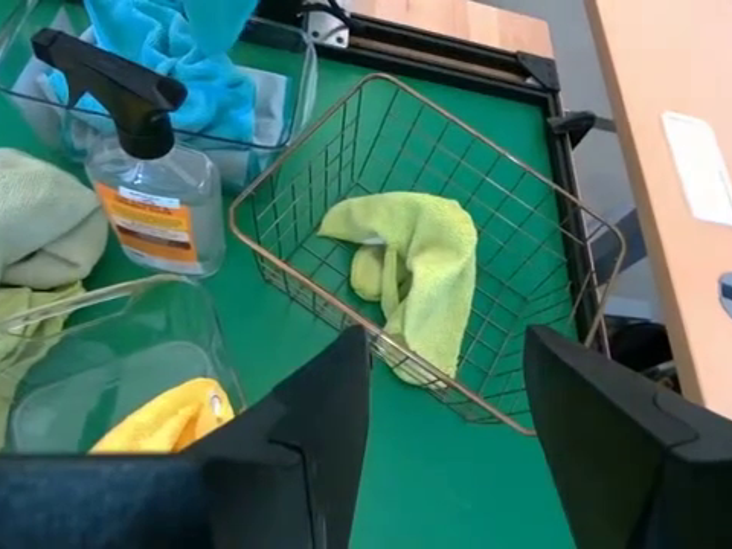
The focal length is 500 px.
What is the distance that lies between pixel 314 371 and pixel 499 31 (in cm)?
78.2

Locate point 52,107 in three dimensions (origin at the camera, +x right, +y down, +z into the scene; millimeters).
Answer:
(-247, -132, 404)

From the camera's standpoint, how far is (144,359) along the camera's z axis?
0.426 meters

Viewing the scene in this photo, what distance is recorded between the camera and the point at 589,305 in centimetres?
53.9

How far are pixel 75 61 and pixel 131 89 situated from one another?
3.1cm

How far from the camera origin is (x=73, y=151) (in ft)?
1.544

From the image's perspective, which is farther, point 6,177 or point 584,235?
point 584,235

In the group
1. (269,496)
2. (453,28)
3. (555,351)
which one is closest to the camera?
(269,496)

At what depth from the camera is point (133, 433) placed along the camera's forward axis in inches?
14.49

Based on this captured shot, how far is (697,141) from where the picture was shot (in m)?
0.697

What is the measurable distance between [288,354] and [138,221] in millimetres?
168

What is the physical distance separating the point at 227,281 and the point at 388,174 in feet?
0.713

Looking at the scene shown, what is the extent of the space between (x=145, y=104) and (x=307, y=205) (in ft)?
0.834

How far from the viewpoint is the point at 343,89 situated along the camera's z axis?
2.000 ft

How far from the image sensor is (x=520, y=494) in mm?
441

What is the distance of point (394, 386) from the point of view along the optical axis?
0.461 metres

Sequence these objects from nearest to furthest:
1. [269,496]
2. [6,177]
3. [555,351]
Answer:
[269,496]
[555,351]
[6,177]

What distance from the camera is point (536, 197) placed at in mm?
601

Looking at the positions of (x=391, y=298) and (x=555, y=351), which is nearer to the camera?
(x=555, y=351)

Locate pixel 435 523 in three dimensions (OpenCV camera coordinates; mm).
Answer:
(60, 213, 416)

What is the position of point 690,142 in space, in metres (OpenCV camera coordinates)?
(0.478, -0.195, 0.692)
